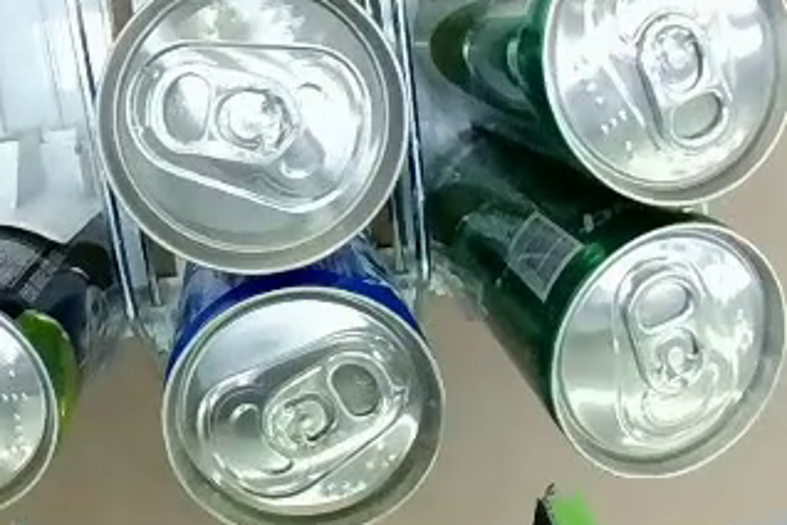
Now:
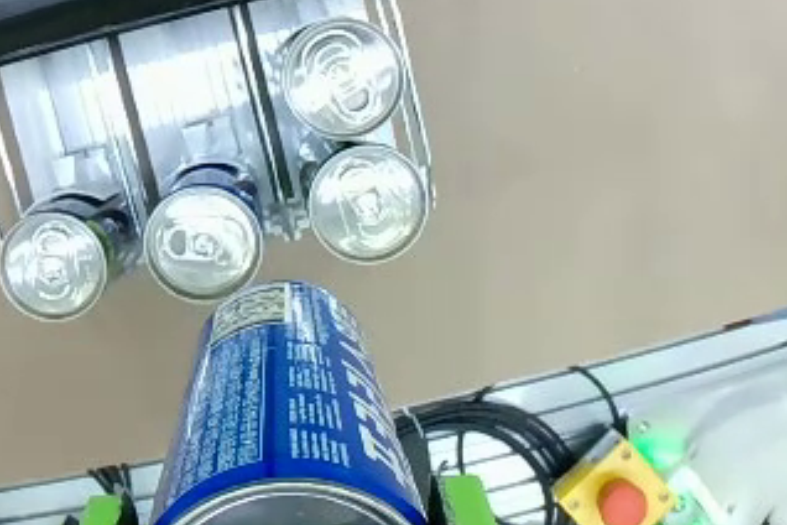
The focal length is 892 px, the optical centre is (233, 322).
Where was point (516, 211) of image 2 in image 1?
hidden
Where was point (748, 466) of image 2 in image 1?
out of view
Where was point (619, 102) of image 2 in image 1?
out of view
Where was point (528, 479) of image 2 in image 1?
out of view
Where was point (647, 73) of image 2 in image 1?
out of view
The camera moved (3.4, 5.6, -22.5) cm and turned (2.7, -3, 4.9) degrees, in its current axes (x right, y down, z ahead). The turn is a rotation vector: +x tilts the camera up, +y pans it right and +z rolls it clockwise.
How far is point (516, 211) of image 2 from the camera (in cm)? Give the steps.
Match in image 1: hidden, so can't triangulate
Depth: about 51.8 cm
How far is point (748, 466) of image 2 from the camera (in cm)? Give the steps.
Match in image 1: out of view, so can't triangulate
Depth: about 63.1 cm
